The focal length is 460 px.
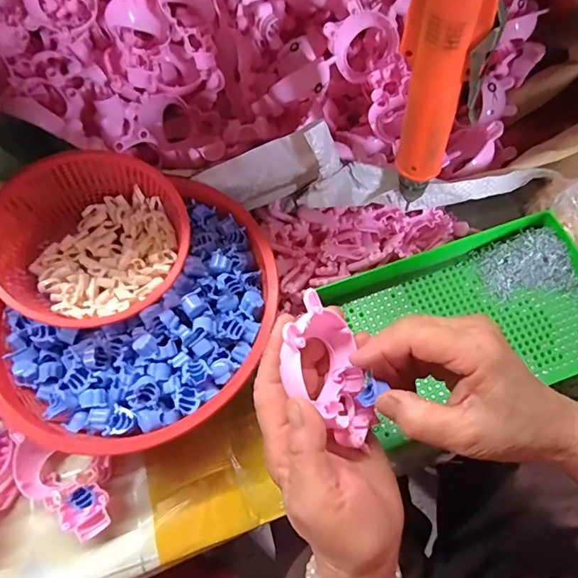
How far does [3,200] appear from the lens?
0.355 m

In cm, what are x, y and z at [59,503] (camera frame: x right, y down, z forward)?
(-16.9, 16.0, 35.8)

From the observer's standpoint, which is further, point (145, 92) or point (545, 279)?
point (145, 92)

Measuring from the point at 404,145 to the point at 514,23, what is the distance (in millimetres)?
238

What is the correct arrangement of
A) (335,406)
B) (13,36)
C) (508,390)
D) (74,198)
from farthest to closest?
(13,36)
(74,198)
(335,406)
(508,390)

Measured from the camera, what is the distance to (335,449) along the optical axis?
0.281m

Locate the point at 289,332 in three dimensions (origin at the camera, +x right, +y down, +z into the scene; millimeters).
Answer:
(1, 22, 234)

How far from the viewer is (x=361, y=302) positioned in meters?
0.428

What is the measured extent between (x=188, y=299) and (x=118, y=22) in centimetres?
33.4

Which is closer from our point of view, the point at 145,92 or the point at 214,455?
the point at 214,455

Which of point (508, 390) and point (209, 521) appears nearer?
point (508, 390)

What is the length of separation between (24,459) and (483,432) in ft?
1.118

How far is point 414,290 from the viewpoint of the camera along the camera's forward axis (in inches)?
16.81

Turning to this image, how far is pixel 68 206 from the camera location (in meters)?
0.386

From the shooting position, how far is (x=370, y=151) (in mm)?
418

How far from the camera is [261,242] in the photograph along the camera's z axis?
37.8 cm

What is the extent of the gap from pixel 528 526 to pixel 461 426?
24.5cm

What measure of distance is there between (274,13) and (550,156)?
1.001ft

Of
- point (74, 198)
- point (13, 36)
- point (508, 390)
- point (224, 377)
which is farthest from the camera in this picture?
point (13, 36)

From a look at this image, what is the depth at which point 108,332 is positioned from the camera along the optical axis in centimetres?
35.9

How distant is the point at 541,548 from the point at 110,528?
1.200ft

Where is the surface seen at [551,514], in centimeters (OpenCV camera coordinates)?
(23.5, 20.2, 39.9)

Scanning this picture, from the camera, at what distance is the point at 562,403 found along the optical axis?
26.3 cm
